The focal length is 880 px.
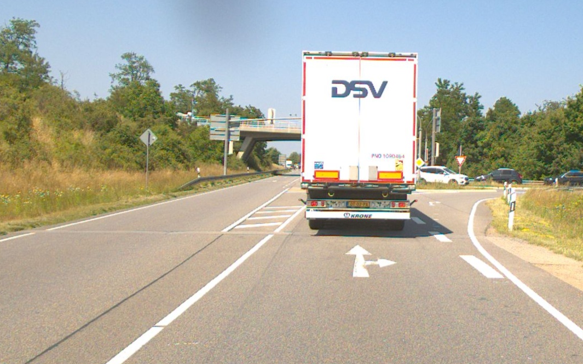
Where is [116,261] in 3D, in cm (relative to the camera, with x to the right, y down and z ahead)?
(-278, 122, 1448)

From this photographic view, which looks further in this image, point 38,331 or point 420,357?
point 38,331

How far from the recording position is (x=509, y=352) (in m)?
7.37

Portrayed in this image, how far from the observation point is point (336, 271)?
13.4 m

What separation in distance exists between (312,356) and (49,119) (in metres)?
51.7

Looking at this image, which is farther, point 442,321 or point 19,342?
point 442,321

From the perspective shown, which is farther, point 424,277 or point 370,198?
point 370,198

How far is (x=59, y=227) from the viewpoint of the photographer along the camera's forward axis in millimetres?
22303

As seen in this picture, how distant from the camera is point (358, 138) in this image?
770 inches

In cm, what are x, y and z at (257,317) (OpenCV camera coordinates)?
(-35, 132, 911)

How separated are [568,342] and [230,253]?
8.92m

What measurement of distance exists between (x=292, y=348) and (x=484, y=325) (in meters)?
2.11

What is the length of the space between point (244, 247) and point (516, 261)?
5.24 meters

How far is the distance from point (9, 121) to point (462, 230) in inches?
1024

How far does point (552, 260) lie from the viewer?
1484cm

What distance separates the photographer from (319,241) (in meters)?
19.0

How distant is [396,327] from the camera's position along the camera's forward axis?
337 inches

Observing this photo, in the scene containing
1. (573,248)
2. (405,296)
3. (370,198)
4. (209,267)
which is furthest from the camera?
(370,198)

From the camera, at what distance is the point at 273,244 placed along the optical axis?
1752cm

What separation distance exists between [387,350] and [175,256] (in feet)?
27.5

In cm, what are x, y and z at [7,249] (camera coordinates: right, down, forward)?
(-510, 117, 1661)

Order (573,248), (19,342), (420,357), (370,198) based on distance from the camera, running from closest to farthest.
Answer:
(420,357) < (19,342) < (573,248) < (370,198)

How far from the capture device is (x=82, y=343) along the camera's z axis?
7868mm
